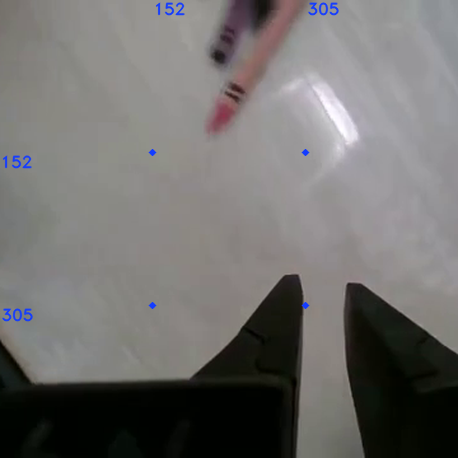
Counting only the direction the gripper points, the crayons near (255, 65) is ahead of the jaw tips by 10.7 centimeters.
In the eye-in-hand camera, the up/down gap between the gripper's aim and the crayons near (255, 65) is 6.1 centimeters up.
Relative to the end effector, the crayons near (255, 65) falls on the left.
